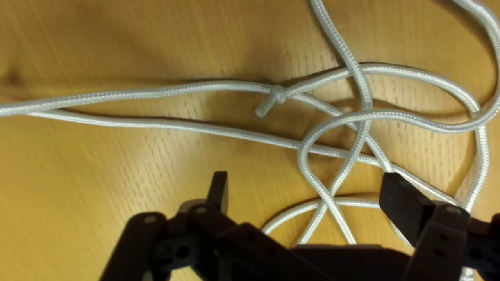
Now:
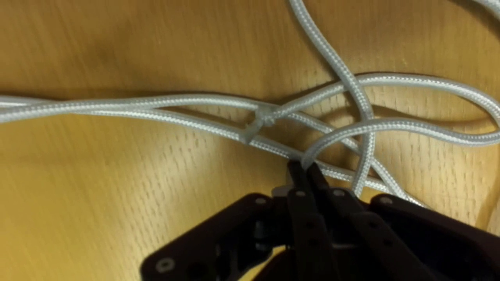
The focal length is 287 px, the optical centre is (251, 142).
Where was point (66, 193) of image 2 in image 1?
[55, 179]
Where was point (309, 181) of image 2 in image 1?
on the gripper
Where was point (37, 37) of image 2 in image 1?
[18, 43]
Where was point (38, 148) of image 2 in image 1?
[28, 140]
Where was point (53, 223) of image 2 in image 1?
[46, 205]
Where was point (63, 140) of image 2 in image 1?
[49, 133]
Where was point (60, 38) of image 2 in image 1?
[39, 43]
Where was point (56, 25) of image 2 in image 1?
[34, 32]
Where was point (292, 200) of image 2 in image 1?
on the gripper
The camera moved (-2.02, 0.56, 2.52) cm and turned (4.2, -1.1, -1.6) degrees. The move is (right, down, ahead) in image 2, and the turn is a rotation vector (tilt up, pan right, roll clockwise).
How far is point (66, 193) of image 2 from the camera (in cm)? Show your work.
Same point in image 1: (55, 179)
Lens distortion: small
Corrected for the turn = (55, 179) rotated by (-4.2, 1.1, 1.6) degrees = (60, 195)
Parallax in x = 60 − 66 = -6 px, too small to triangulate
Depth by eye ≈ 18.3 cm
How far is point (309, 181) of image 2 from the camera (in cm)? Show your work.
Same point in image 1: it moves with the camera, so can't triangulate
Depth by eye ≈ 14.9 cm
